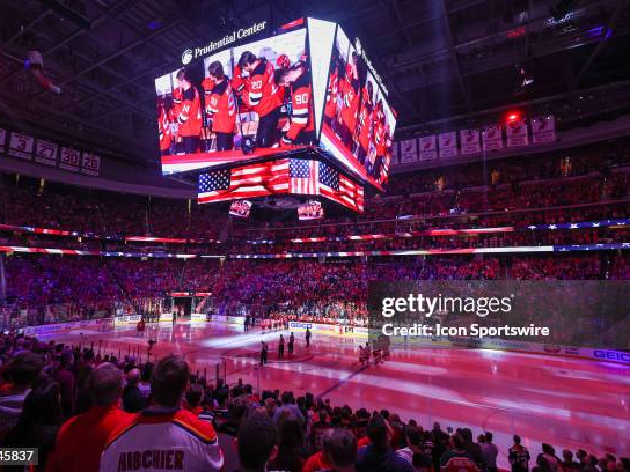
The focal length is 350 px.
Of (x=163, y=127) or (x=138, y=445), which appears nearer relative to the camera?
(x=138, y=445)

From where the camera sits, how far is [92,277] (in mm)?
34497

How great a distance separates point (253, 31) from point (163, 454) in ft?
39.7

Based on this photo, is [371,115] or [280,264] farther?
[280,264]

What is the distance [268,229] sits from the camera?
1704 inches

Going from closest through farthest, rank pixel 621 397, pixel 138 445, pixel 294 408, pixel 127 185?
pixel 138 445, pixel 294 408, pixel 621 397, pixel 127 185

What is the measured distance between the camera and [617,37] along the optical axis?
19441 millimetres

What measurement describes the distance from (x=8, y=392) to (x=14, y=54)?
2308 cm

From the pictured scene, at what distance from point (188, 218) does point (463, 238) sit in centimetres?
3303

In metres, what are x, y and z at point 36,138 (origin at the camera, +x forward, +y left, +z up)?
(30.38, 24.57, 8.62)

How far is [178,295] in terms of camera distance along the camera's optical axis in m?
37.2

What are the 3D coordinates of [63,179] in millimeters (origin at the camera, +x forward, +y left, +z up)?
(34808, 25404, 5654)

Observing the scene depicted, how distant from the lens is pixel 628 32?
1806cm

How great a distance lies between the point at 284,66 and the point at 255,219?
8333 millimetres

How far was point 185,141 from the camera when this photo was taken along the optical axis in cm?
1299

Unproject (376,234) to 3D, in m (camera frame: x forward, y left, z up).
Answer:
(34.89, -6.06, 0.16)

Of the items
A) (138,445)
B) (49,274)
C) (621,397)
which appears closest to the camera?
(138,445)

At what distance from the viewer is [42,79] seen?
45.9 ft

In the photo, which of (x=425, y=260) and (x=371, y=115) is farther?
(x=425, y=260)

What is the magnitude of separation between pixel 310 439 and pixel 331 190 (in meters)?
8.65

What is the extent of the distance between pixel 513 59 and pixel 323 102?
14762 mm

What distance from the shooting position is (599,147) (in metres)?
29.5

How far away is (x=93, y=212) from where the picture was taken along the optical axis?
38825mm
